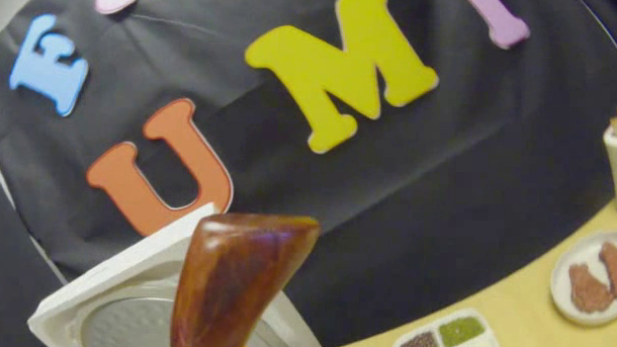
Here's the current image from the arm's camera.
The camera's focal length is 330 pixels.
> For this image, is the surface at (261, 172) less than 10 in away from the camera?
nope
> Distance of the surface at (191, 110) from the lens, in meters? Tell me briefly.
In camera coordinates, the surface at (191, 110) has a depth of 0.648 m.
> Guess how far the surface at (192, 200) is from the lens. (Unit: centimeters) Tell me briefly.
From the viewpoint of this photo, the surface at (192, 200) is 66.5 cm away.
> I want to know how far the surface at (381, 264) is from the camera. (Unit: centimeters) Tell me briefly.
The estimated depth of the surface at (381, 264) from the camera is 69.8 cm.
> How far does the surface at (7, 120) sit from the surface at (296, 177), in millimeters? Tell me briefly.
From the surface at (296, 177) to the surface at (7, 120) it is 874 mm.
